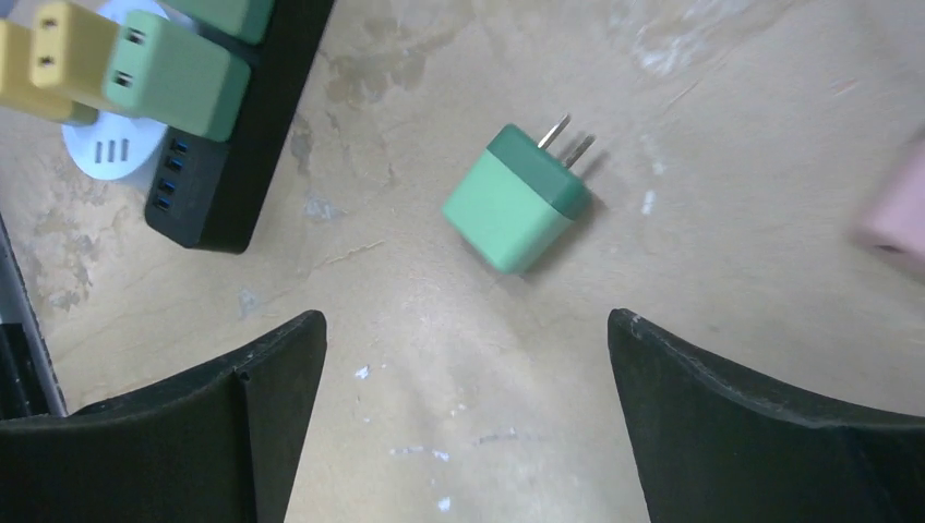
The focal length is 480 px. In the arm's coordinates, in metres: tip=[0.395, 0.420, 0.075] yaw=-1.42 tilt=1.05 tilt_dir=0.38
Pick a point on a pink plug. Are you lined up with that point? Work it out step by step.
Pink plug: at (891, 231)
Where the gripper would land if lowered straight down: (517, 317)
Gap right in the picture: about 0.122 m
Gap up in the picture: about 0.024 m
Picture right, in the arm's axes = (cos(yaw), sin(yaw)) = (cos(-1.42), sin(-1.42)) = (0.150, -0.989)
Picture up, in the arm's axes = (-sin(yaw), cos(yaw)) = (0.989, 0.150)
Move = gap right * picture right + gap up * picture up = 0.122 * (0.150, -0.989) + 0.024 * (0.989, 0.150) = (0.042, -0.117) m
Target = tip + move = (0.395, 0.420) + (0.042, -0.117) = (0.437, 0.303) m
Distance to move = sqrt(0.042^2 + (-0.117)^2) = 0.124 m
Lined up (within 0.02 m)? 0.124 >= 0.02, so no
